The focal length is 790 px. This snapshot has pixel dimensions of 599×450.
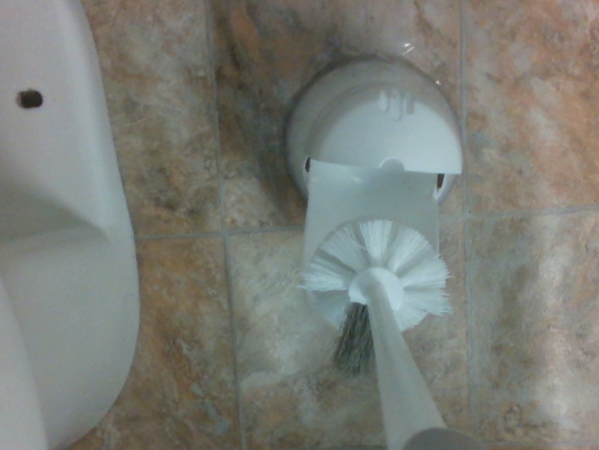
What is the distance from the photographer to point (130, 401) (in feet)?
2.21

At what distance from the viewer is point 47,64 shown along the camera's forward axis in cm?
61.4

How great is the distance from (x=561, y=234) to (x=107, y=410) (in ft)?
1.32

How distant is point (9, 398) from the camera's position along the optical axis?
1.028ft

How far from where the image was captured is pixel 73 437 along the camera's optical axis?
0.66m

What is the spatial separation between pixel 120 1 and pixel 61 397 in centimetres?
30.7

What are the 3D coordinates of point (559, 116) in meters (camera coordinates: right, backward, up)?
(0.200, -0.619, 0.083)

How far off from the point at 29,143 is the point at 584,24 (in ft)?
1.43

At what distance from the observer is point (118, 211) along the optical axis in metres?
0.64

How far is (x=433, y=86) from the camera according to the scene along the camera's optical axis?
1.987 feet

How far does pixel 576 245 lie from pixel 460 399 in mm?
157

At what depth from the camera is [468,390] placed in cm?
65.8

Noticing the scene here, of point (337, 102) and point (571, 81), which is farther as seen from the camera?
point (571, 81)

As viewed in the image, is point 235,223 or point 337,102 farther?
point 235,223

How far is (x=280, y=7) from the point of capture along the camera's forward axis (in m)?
0.62

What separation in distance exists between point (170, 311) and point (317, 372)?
13.4 cm

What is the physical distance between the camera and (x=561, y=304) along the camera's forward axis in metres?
0.64

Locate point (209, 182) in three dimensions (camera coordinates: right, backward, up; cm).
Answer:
(-7.3, -64.2, 3.5)

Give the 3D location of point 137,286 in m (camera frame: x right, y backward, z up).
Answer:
(-0.136, -0.654, -0.052)

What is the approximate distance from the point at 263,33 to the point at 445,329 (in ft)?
0.92
